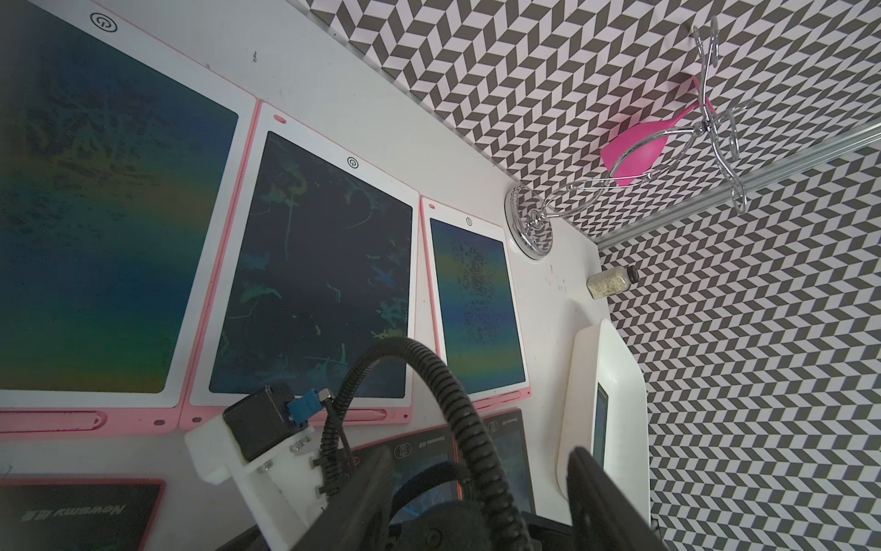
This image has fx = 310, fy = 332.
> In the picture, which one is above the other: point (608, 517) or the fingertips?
the fingertips
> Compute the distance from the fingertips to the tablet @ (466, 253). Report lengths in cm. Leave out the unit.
41.1
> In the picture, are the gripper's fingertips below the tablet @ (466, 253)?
yes
